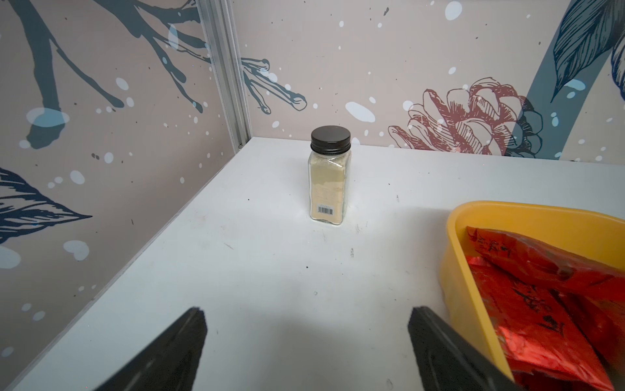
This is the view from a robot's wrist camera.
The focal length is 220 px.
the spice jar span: 107 mm
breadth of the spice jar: 41 mm
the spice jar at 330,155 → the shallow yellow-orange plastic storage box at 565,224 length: 210 mm
